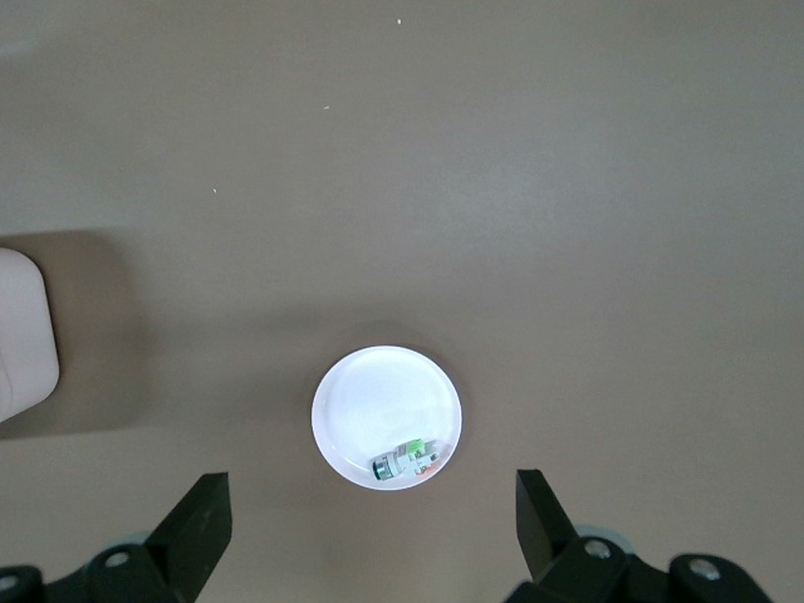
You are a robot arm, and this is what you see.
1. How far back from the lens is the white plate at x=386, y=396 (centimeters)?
Close to 60.0 cm.
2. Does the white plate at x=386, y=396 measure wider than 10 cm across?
Yep.
